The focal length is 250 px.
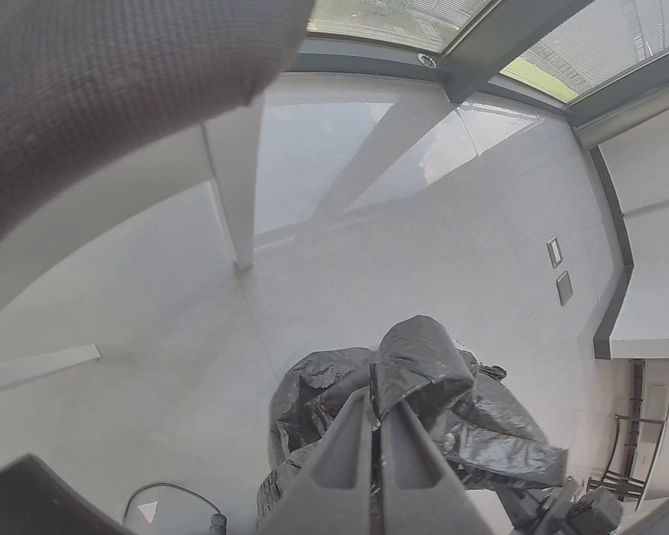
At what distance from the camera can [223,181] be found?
0.133 meters

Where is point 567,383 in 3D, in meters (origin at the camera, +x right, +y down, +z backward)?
(1.010, 0.537, -0.769)

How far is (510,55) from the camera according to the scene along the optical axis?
1.567ft

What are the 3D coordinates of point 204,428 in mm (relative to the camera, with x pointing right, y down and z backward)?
(-246, 294, -395)

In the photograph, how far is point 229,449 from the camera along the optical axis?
1.317ft

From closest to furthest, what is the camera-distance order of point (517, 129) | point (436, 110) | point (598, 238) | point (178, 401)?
1. point (178, 401)
2. point (436, 110)
3. point (517, 129)
4. point (598, 238)

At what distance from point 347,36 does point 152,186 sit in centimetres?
75.8

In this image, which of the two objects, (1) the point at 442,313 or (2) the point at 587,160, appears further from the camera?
(2) the point at 587,160

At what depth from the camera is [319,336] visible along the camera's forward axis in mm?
483

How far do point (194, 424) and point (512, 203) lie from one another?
3.654ft

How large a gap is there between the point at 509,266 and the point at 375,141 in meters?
0.584

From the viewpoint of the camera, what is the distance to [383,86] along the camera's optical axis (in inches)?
25.39

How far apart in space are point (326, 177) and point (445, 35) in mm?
664

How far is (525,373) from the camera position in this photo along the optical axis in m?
0.675

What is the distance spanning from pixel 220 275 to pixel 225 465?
1.197ft

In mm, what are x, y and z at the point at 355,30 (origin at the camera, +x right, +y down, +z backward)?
(37, -660, -532)

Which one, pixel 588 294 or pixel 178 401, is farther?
pixel 588 294

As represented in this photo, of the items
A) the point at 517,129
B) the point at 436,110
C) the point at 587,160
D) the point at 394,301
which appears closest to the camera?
the point at 394,301

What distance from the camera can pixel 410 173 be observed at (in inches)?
24.41

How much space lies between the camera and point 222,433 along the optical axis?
0.404 meters

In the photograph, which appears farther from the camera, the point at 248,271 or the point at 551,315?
the point at 551,315

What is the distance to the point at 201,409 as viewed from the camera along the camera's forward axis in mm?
400

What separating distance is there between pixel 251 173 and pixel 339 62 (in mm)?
647
